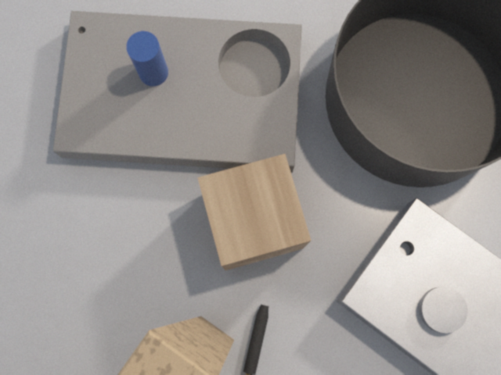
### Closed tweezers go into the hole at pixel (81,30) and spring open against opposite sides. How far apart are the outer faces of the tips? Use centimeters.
0.5cm

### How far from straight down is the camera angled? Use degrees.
11 deg

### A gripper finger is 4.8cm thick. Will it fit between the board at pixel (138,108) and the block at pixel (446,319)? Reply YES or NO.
YES

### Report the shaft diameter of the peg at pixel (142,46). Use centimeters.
1.9cm

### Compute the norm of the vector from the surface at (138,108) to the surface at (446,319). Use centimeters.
22.4cm

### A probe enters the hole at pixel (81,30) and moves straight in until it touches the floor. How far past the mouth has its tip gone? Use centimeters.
0.5cm

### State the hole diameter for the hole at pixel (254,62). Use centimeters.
4.6cm

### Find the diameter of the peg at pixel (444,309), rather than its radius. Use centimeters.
2.6cm

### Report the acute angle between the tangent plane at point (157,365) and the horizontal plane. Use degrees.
0 deg

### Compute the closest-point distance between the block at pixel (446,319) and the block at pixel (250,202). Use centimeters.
3.6cm

